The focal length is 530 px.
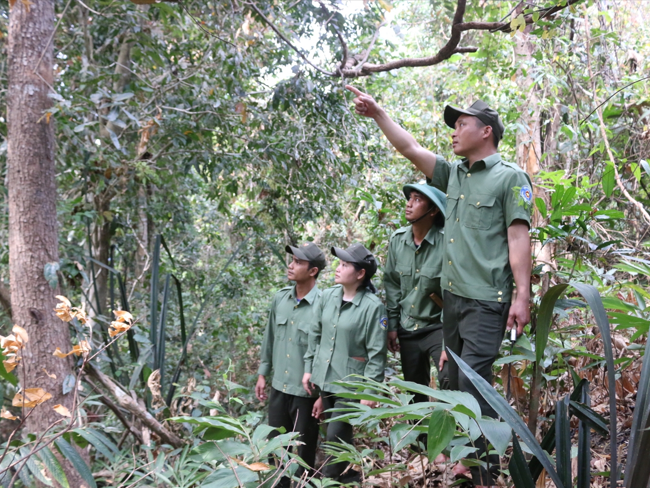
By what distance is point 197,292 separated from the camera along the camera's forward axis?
6.22 metres

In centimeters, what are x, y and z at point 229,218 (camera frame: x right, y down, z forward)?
(-96, -26, 538)

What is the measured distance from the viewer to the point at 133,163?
4.03m

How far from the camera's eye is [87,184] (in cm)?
387

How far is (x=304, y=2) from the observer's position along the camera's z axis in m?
4.12

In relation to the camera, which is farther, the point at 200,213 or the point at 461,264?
the point at 200,213

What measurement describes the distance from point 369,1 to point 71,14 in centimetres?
268

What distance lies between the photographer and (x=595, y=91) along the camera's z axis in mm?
3991

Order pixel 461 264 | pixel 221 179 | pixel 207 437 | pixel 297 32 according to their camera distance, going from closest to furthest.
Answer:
1. pixel 207 437
2. pixel 461 264
3. pixel 297 32
4. pixel 221 179

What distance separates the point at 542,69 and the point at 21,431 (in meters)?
4.17

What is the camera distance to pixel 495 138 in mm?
2406

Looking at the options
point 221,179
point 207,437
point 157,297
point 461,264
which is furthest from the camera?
point 221,179

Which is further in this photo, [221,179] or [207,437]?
[221,179]

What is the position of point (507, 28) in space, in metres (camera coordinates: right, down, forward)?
(0.83, -0.98, 2.43)

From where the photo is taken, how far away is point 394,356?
4.03 metres

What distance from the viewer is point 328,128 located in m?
4.09

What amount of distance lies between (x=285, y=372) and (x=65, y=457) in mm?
1928

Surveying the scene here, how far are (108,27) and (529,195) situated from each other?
3.81 metres

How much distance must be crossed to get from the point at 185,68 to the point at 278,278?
3.04m

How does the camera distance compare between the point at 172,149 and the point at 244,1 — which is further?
the point at 172,149

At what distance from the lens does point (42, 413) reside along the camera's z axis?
299 centimetres

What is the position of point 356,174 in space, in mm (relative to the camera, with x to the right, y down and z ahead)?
(275, -602, 4594)

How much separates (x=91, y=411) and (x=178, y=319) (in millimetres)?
3033
